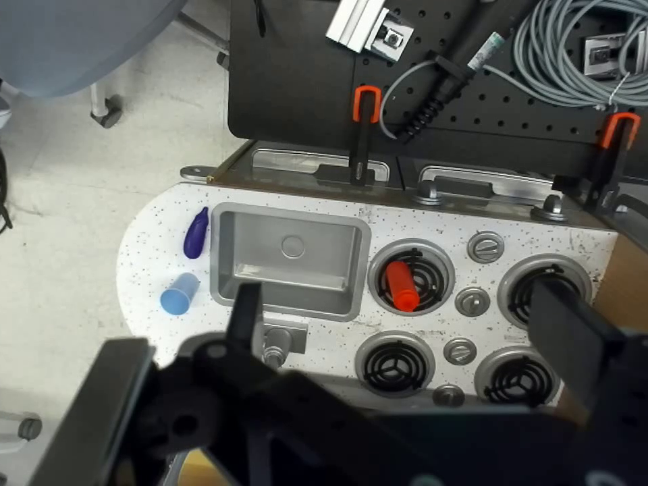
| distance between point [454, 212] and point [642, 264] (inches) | 10.0 |
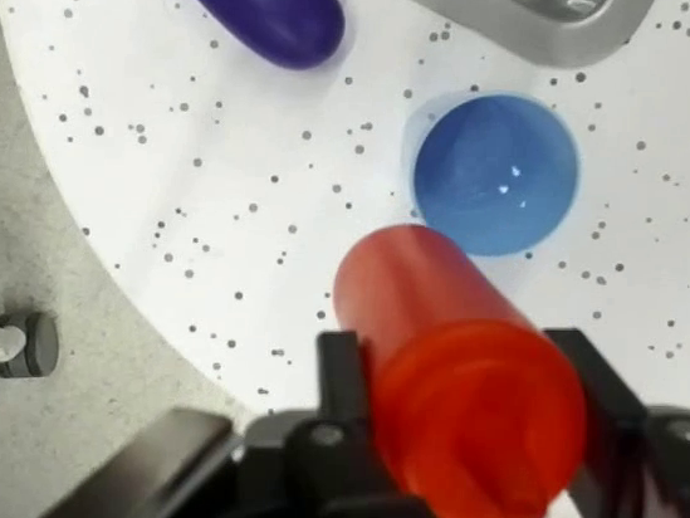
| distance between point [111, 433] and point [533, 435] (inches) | 33.6 |
